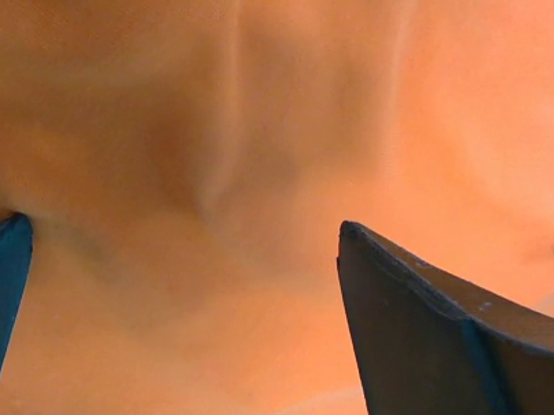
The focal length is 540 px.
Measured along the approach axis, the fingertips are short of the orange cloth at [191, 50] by 3 cm.
